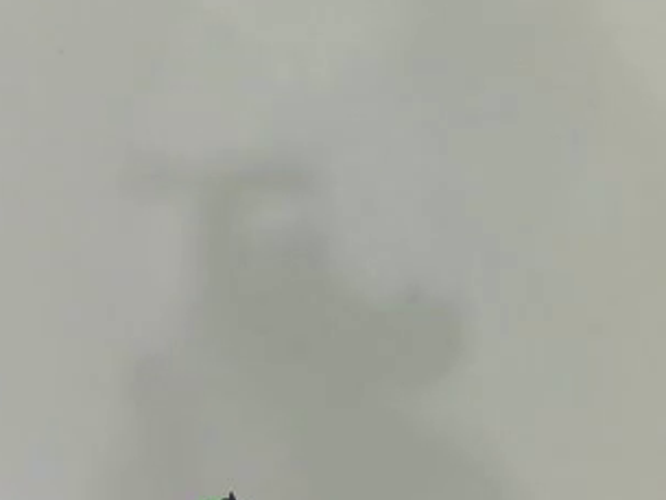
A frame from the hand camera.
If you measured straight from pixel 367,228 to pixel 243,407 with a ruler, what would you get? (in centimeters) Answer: Just about 11.0 centimeters.
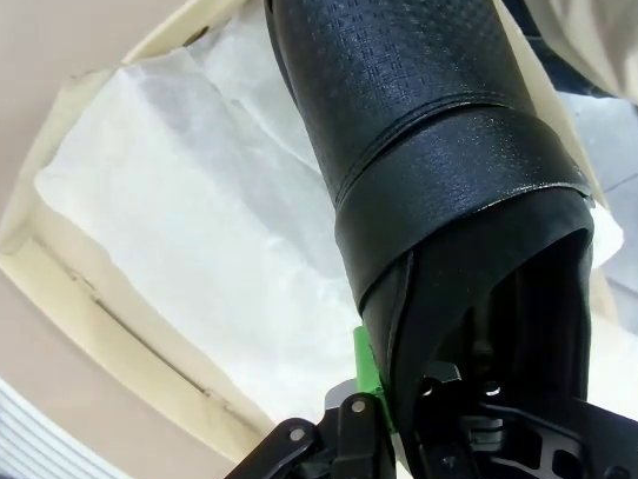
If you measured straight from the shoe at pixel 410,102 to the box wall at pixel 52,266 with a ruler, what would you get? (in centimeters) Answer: Just about 34.4 centimeters.
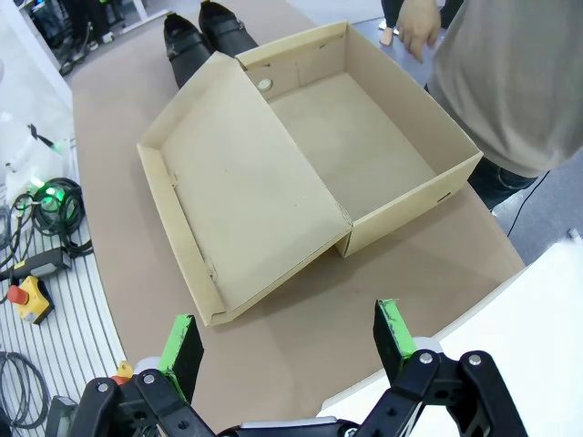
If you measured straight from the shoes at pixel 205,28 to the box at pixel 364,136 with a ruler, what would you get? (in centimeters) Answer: Just about 39.6 centimeters.
